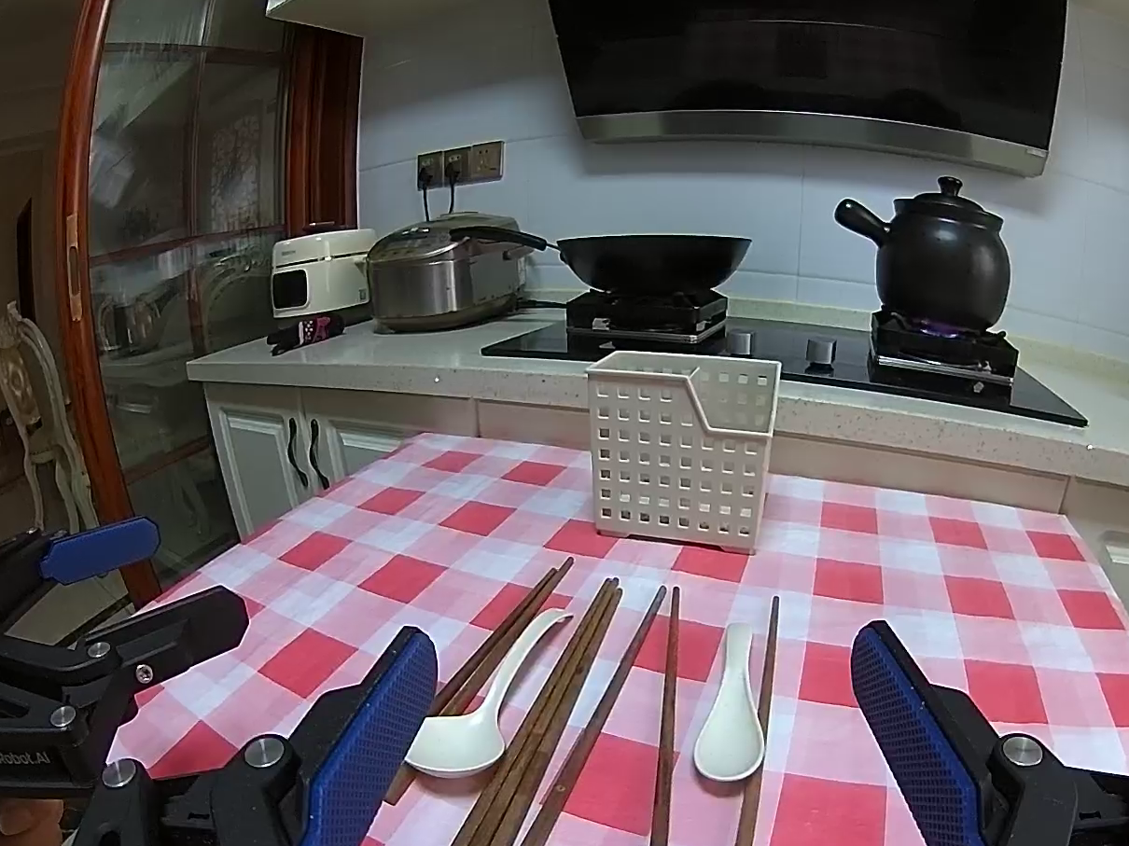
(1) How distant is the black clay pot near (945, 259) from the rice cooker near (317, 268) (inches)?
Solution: Just about 46.9 in.
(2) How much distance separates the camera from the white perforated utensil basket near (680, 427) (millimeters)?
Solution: Looks like 442 mm.
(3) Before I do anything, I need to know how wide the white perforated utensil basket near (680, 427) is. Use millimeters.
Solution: 143 mm wide.
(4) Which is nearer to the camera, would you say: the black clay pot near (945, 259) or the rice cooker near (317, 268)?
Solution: The black clay pot is in front.
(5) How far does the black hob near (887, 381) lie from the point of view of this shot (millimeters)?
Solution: That's 641 mm.
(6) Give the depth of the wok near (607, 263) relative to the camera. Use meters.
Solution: The wok near (607, 263) sits about 0.797 m away.
